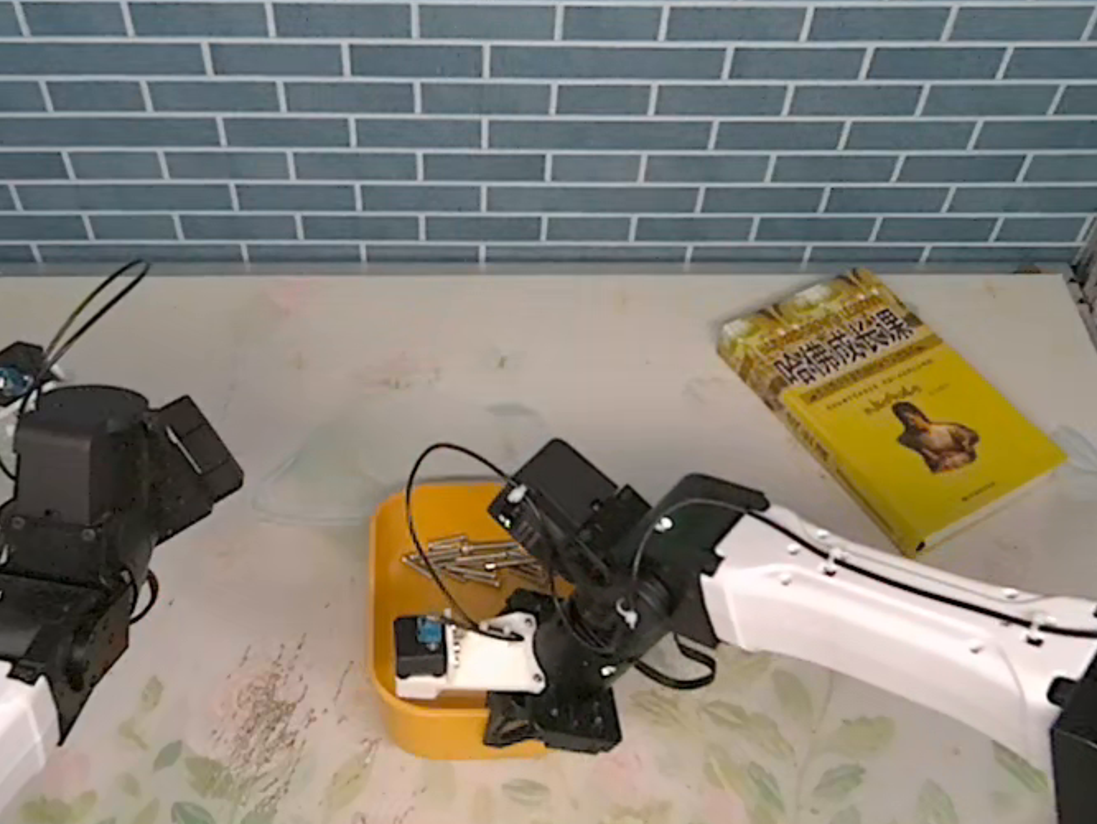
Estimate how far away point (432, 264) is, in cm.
127.2
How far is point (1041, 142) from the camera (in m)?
1.159
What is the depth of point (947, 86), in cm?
110.9
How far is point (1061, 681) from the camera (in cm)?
48.9
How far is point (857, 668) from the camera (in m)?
0.568
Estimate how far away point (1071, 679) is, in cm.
48.8
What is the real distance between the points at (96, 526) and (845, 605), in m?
0.363
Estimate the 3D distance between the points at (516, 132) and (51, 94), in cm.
42.9
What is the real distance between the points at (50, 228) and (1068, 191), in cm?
102.3
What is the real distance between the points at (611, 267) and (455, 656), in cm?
61.8
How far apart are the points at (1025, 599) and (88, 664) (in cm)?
42.8
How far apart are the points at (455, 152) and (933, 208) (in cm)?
48.9
